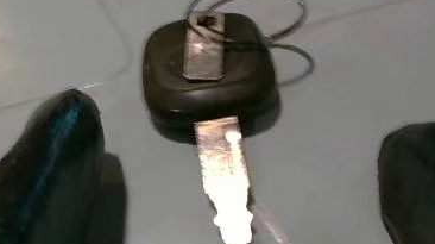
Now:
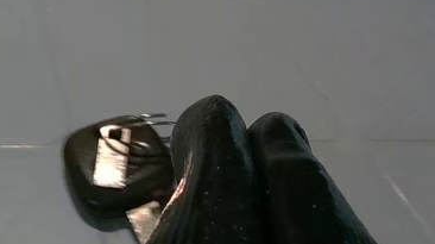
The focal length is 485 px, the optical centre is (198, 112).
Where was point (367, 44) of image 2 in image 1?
out of view
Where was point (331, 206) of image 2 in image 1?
on the gripper
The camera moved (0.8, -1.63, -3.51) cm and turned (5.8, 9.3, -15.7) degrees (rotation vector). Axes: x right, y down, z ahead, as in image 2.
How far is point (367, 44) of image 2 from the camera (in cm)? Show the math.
Same point in image 1: out of view, so can't triangulate
Estimated depth: about 27.1 cm
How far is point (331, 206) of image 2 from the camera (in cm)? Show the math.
Same point in image 1: it moves with the camera, so can't triangulate
Estimated depth: about 6.6 cm
